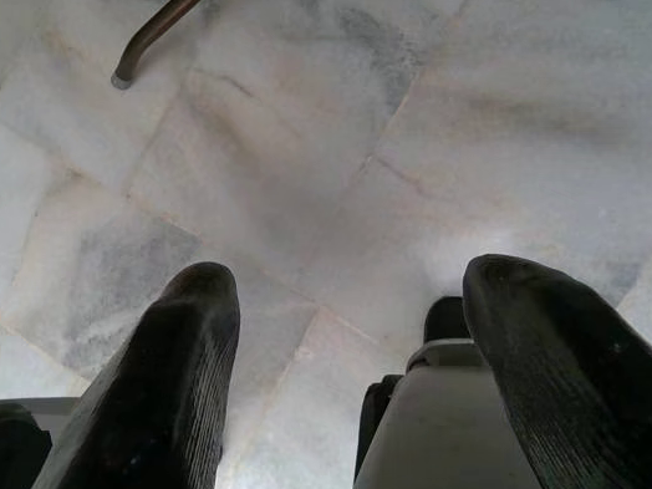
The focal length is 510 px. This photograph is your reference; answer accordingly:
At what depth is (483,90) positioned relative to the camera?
0.604 metres

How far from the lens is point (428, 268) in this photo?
0.607m

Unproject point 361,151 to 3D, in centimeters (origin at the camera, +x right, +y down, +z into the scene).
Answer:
(4.4, -11.7, 62.7)

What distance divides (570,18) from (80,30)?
2.202 feet

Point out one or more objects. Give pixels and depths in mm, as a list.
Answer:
- floor (275,158): 648 mm

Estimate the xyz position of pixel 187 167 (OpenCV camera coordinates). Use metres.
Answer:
(-0.191, -0.106, 0.672)

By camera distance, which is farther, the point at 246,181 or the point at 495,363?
the point at 246,181

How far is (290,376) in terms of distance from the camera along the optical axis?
63.2 cm

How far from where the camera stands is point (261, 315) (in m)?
0.642

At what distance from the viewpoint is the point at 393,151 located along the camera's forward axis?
619 mm

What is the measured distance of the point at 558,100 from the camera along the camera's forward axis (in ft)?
1.936

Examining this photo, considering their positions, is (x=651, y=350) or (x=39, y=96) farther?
(x=39, y=96)

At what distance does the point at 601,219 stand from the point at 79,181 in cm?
68.9

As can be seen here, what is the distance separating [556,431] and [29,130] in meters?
0.843

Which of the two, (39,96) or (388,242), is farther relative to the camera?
(39,96)

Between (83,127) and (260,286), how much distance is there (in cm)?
35.9

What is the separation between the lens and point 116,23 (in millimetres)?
707

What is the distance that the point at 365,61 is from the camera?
630mm
